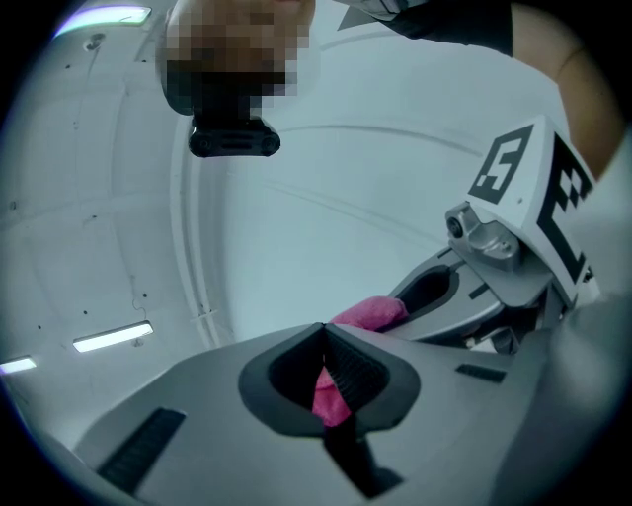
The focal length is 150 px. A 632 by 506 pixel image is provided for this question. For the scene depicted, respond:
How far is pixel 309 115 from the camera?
20.12 inches

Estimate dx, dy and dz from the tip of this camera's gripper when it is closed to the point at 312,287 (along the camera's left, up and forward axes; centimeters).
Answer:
(3.8, -12.1, 64.1)

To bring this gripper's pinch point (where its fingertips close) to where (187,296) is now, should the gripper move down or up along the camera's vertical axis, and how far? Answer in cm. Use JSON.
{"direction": "down", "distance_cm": 44.6}

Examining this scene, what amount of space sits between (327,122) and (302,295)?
835 mm

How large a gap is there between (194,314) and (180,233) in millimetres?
1086

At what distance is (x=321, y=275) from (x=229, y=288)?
1513 millimetres

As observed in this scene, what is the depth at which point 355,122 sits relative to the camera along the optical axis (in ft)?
1.350

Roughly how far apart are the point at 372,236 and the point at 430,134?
364 millimetres

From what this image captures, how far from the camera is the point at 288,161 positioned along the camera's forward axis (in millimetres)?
650

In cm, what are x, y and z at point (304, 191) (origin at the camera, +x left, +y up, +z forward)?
(6.1, 27.7, 63.4)

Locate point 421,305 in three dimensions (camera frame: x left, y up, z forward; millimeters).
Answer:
(-96, -49, 119)

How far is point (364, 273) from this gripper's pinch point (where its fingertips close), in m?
0.469

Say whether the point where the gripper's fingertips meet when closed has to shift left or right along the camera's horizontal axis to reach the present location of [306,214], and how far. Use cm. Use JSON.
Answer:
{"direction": "left", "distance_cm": 6.1}

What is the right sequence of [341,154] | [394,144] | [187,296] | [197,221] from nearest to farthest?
1. [394,144]
2. [341,154]
3. [197,221]
4. [187,296]

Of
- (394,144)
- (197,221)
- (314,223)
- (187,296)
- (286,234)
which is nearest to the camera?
(394,144)

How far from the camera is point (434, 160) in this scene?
31.0cm

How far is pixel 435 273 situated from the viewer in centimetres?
11.0

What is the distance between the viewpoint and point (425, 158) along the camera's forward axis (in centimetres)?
32.5

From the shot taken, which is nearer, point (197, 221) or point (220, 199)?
point (197, 221)

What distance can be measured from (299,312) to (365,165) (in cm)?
83.3

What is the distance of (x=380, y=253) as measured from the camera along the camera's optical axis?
0.491 m

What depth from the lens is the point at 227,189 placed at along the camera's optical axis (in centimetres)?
119.9

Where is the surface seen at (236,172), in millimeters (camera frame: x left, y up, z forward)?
(661, 654, 1031)

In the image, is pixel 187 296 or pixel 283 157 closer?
pixel 283 157

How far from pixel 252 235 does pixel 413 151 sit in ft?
3.403

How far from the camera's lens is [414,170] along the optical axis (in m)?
0.355

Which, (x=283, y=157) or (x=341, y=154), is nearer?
(x=341, y=154)
